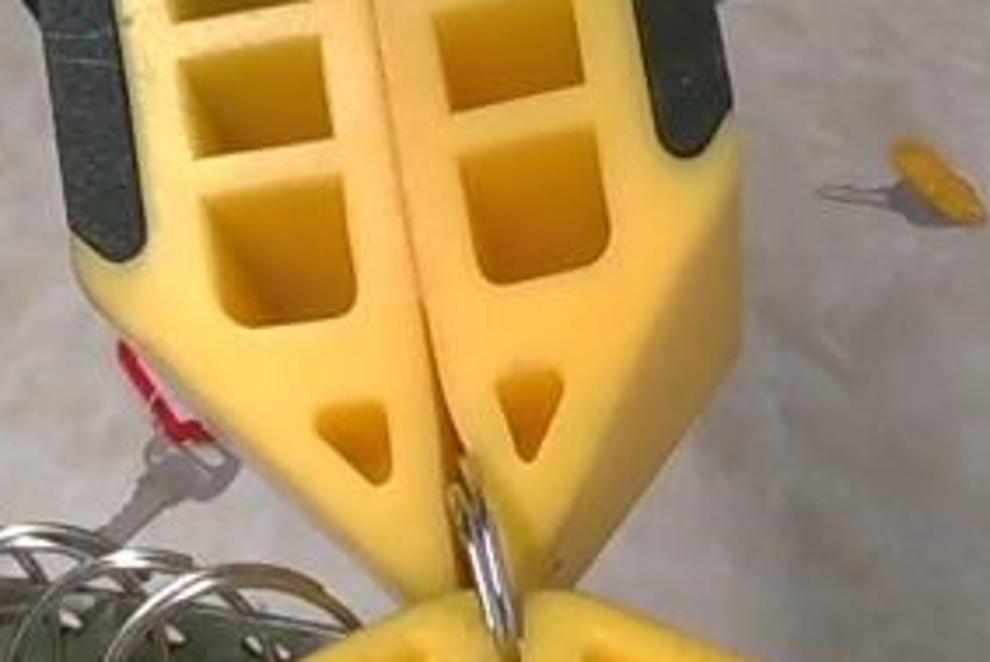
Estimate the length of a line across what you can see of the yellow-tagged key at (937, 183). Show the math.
True size ≈ 4.5 cm
Endpoints: (896, 142), (975, 221)
Size in pixels = √((975 - 896)² + (221 - 142)²) = 112 px
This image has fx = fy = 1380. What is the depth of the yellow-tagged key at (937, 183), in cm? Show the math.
Distance = focal length × true size / size in pixels = 1380 × 4.5 / 112 = 55.4 cm
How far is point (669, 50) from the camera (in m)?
0.102
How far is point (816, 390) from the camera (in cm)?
44.8
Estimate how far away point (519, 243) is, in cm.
10.8
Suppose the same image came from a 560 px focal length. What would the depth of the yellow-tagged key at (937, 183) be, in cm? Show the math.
Distance = focal length × true size / size in pixels = 560 × 4.5 / 112 = 22.5 cm
